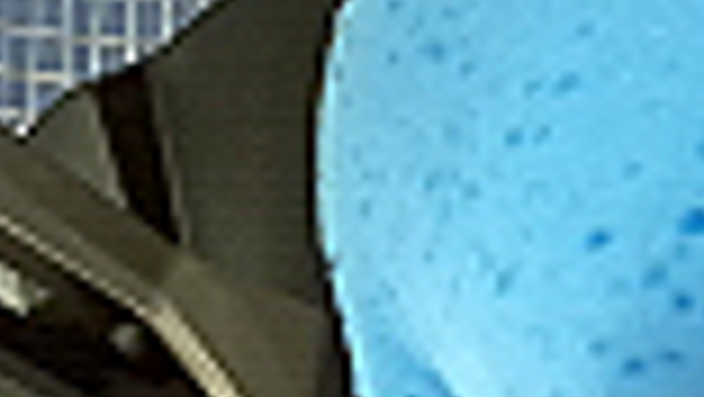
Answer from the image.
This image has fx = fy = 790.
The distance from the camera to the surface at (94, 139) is 56.7 centimeters.
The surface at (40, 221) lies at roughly 29.1 centimeters from the camera.
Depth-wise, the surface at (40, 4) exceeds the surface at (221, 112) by 37.9 centimeters.
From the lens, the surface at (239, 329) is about 31.9 centimeters away.
